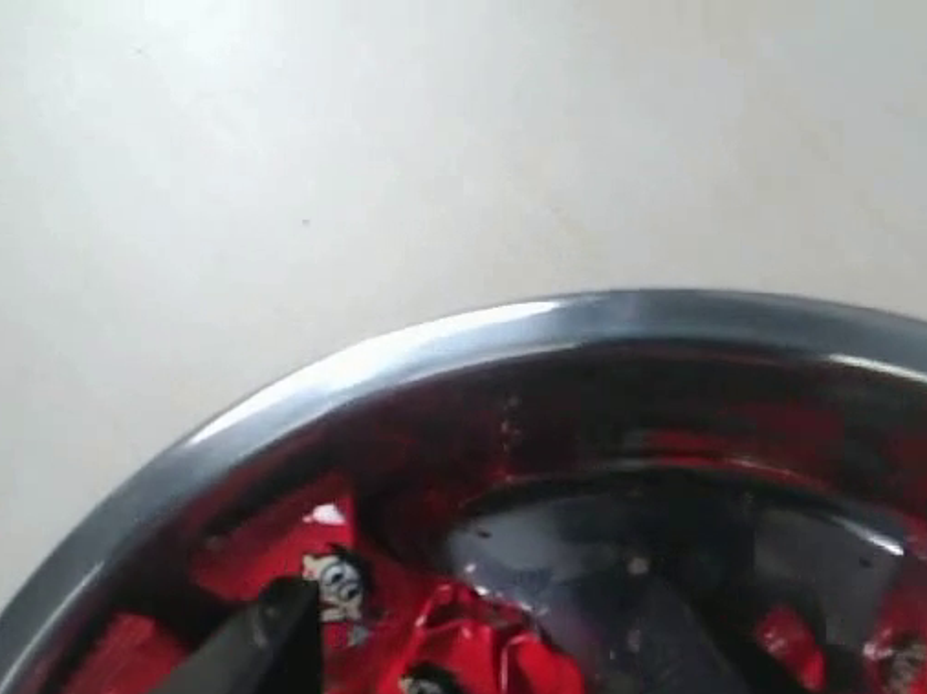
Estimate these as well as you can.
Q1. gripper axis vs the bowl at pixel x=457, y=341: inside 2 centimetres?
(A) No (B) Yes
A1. A

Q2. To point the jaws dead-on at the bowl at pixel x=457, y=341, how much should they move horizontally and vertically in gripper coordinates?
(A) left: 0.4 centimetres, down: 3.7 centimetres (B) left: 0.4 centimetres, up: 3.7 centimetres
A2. B

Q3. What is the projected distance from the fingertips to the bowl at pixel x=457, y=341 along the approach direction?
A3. 1.3 centimetres.

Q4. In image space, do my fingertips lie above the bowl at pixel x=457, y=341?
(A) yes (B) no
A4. B

